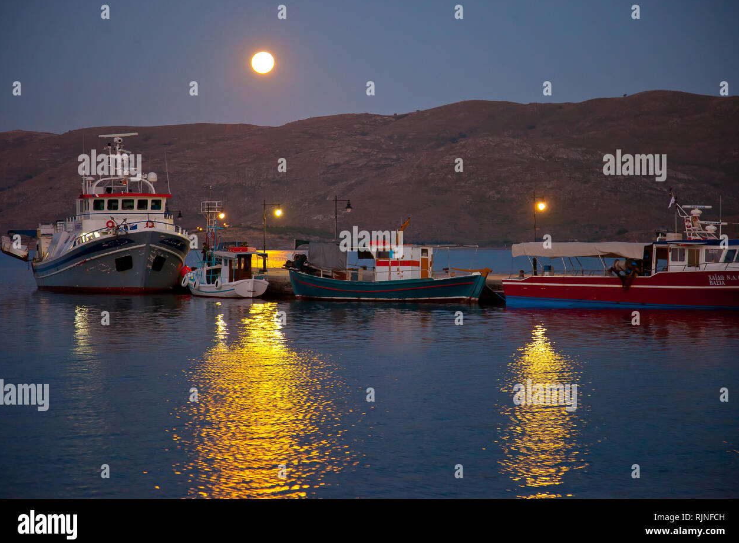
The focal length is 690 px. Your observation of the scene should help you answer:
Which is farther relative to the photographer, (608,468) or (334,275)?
(334,275)

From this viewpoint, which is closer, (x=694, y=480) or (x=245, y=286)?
(x=694, y=480)

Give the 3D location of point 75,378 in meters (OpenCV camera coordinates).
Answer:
(-11.05, 4.02, 26.10)

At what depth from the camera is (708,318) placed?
1734 inches

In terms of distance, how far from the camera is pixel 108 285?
205 feet

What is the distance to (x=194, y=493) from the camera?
45.2 feet

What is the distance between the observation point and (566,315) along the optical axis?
47.4 meters

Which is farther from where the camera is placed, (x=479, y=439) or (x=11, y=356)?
(x=11, y=356)

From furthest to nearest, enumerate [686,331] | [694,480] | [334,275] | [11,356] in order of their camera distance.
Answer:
[334,275]
[686,331]
[11,356]
[694,480]

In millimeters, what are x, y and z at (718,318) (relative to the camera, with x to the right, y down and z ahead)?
(22320, 3002, 44326)

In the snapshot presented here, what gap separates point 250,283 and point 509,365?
118ft

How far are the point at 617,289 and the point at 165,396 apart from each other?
118ft

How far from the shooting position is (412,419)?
20.0 metres

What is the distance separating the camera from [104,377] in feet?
85.3

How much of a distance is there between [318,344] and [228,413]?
15152 millimetres

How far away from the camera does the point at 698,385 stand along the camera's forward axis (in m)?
24.5

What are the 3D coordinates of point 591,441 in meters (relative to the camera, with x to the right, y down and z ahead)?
(5.58, 4.29, 17.43)

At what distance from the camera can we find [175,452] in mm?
16523

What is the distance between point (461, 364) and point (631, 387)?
734 centimetres

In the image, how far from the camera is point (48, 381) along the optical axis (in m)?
25.5

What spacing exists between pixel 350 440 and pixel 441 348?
53.8 feet

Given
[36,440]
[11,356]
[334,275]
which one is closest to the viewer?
[36,440]

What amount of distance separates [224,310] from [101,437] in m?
35.8
